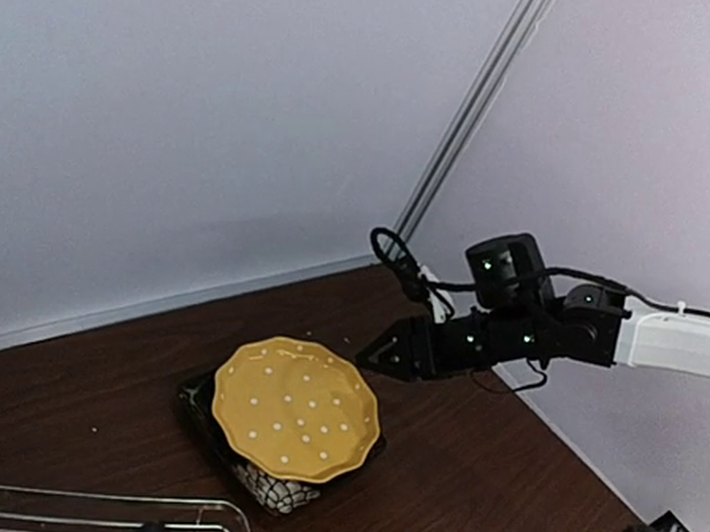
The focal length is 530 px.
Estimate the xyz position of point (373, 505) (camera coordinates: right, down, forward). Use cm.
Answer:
(1.8, 27.2, 56.3)

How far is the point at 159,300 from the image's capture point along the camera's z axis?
0.683 meters

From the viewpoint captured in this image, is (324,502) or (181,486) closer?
(181,486)

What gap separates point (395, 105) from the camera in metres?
0.764

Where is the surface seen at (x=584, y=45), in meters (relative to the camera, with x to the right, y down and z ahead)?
(0.354, -0.352, 0.737)

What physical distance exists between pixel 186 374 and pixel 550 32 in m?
0.742

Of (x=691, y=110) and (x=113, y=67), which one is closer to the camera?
(x=113, y=67)

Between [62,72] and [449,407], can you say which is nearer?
[62,72]

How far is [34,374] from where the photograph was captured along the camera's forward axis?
20.09 inches

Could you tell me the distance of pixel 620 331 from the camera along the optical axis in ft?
1.448

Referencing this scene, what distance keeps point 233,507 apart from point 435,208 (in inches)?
25.95

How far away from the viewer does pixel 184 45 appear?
1.595ft

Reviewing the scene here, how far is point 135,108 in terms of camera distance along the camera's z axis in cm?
49.7

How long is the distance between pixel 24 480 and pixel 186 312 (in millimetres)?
318

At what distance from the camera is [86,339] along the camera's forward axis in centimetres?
58.0

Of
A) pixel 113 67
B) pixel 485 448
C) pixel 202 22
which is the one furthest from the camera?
pixel 485 448

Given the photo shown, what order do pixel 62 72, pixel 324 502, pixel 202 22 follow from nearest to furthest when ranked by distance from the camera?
pixel 62 72 → pixel 202 22 → pixel 324 502

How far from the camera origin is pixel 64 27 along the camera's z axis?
0.389 metres

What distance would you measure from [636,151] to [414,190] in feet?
1.322

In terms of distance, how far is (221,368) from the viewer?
0.586 m

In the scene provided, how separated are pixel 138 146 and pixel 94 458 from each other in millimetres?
325

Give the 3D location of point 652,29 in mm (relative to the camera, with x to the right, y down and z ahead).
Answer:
(437, -360, 658)

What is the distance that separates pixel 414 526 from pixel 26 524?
0.415 m
